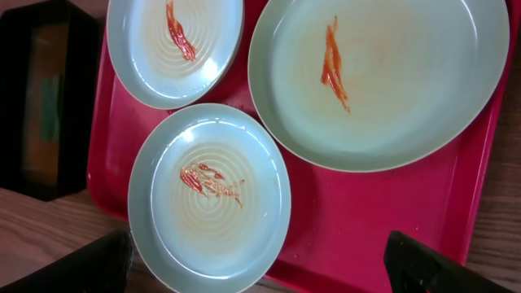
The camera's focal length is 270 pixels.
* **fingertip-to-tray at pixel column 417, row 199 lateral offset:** Right 12.2 cm.
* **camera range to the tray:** 20.3 cm.
